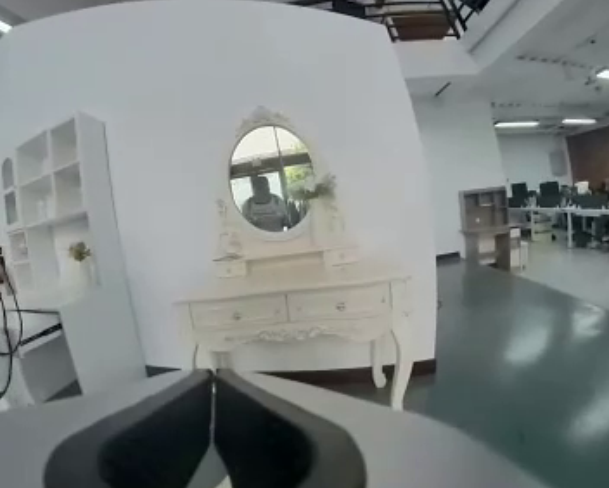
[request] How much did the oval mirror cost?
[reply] The photo can't tell that.
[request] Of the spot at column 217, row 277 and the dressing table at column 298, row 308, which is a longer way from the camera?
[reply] The spot at column 217, row 277
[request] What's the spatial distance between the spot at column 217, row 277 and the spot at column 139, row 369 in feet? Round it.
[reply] 3 feet
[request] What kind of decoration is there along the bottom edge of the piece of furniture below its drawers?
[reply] It has an ornate carved scroll pattern.
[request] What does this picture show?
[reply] A cream dressing table with an oval mirror stands against a white wall, with a white shelf unit to its left, an office area in the background on the right, and dark gripper jaws at the bottom.
